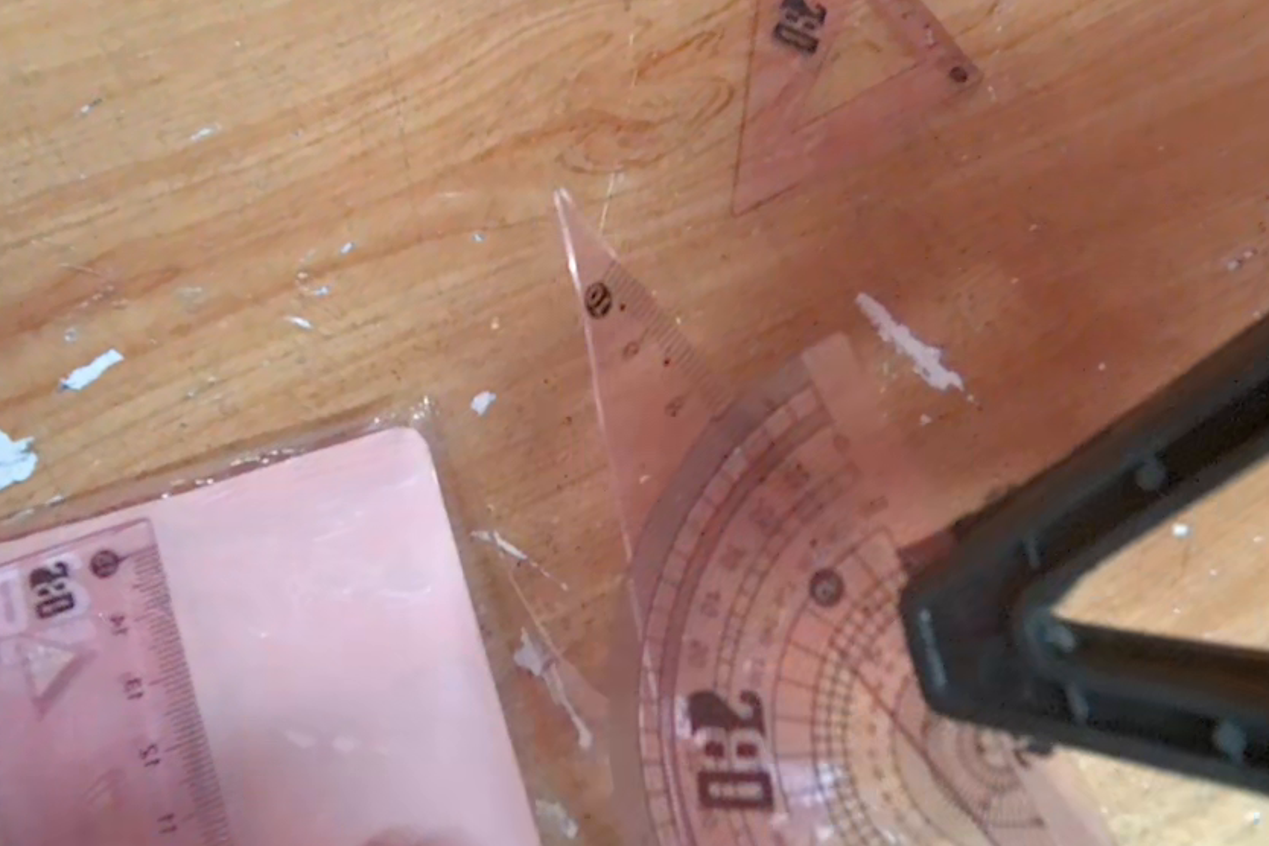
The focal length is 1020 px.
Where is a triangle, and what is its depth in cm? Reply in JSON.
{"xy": [833, 111], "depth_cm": 23.8}
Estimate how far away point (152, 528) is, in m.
0.173
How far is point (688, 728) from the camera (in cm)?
17.9
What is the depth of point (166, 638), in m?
0.167
